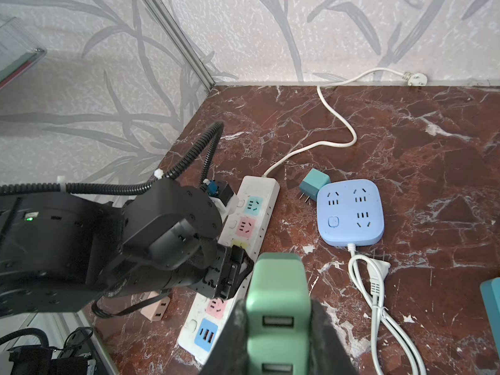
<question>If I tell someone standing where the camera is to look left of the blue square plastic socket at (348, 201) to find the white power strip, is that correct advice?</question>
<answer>yes</answer>
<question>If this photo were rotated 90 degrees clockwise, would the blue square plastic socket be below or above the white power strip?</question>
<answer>below</answer>
